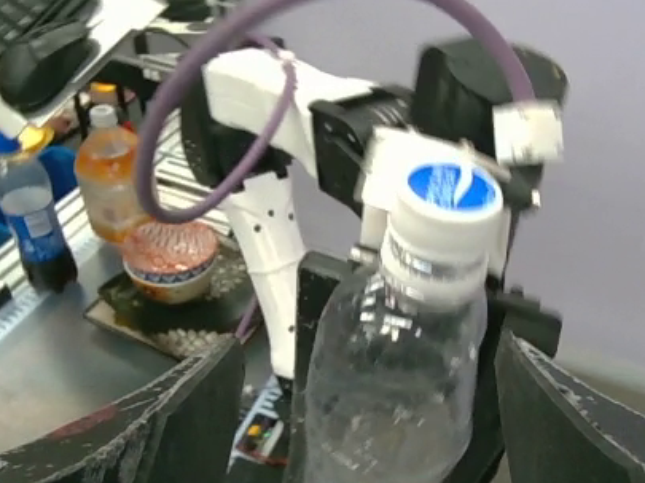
Tell me: left or right, which way does the blue label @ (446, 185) have to move in this photo to be in line with the gripper?
left

Quick check: if the gripper pushes 30 mm straight ahead, do the fingertips go beyond the blue label? Reply YES or NO.
NO

Hey, can you tell whether the white cap @ (443, 225) is left or right of the gripper in this picture?
right

If the gripper were moved 70 mm forward, would its fingertips pass beyond the white cap @ (443, 225)? Reply YES or NO.
YES

